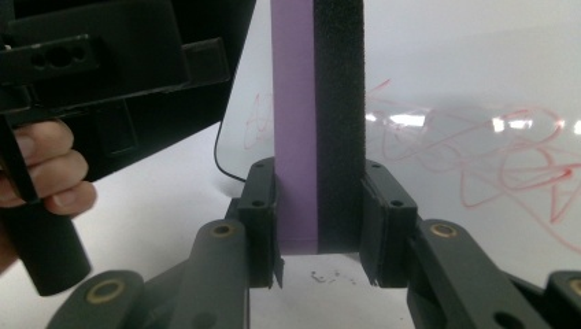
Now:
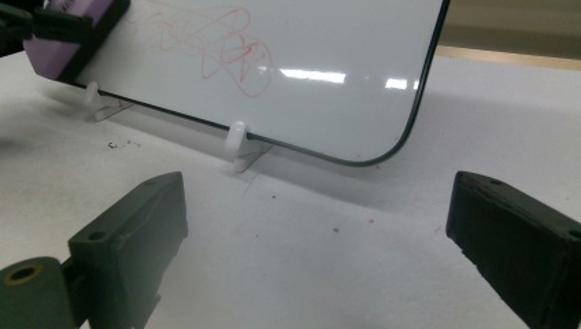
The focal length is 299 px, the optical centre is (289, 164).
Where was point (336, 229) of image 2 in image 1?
out of view
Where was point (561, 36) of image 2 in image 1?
out of view
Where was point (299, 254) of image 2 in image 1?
out of view
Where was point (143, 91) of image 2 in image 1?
hidden
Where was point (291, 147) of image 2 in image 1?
out of view
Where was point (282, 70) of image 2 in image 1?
out of view
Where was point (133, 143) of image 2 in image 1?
[343, 276]
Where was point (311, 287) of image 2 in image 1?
out of view
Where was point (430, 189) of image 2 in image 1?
out of view
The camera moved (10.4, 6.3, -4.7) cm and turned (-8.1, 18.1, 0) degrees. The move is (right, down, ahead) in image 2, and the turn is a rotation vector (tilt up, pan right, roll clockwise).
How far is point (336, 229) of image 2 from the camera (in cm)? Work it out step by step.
Same point in image 1: out of view, so can't triangulate
Depth ≈ 17.2 cm
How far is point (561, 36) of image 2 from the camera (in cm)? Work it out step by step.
Same point in image 1: out of view, so can't triangulate
Depth ≈ 107.0 cm
